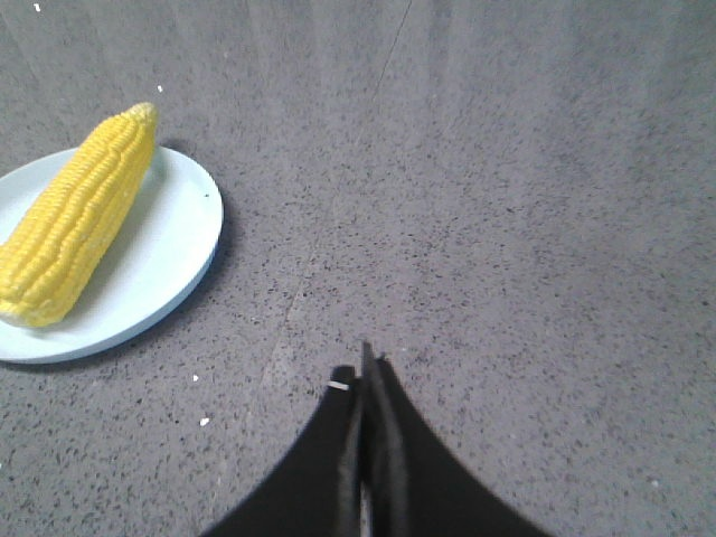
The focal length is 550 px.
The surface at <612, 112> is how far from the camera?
45 cm.
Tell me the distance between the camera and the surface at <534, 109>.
46 cm.
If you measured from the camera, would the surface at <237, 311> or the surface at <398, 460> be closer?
The surface at <398, 460>.
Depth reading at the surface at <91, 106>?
49 cm.
